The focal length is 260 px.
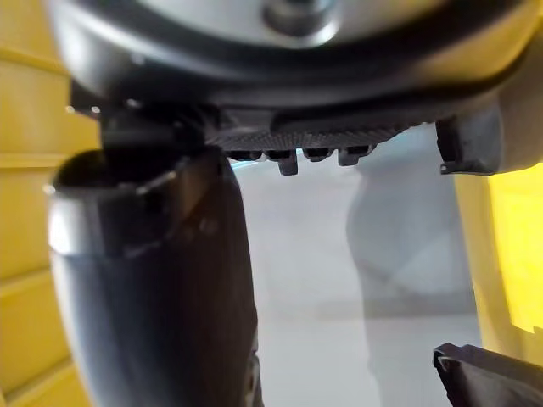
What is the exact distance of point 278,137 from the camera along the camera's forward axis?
0.103 metres

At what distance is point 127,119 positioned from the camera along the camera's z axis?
0.064m

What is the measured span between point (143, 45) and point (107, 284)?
0.230ft

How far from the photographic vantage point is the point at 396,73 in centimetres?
8.3

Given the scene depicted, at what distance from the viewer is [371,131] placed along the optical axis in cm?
9.3

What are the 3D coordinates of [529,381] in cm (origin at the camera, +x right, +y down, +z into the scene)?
(9.1, 6.3, 9.0)

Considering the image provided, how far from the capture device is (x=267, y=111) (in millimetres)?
87

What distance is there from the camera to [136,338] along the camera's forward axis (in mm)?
80

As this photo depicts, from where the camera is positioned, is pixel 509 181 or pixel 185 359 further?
pixel 509 181

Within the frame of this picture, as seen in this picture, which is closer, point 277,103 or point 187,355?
point 187,355

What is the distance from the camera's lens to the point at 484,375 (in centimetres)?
8.5

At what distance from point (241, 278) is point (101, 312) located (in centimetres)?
4.2

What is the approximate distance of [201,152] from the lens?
62 mm

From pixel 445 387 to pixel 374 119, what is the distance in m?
0.108

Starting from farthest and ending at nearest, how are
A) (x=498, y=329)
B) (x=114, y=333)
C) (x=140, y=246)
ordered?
(x=498, y=329) → (x=114, y=333) → (x=140, y=246)

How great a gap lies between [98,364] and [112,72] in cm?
6.8

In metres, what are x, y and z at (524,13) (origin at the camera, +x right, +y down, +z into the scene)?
(0.050, -0.040, 0.050)

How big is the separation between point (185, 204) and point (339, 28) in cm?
7.3

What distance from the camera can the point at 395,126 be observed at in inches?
2.73

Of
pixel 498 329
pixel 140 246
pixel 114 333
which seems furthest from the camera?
pixel 498 329

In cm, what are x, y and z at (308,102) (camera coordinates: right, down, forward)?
(1.1, -3.9, 9.5)
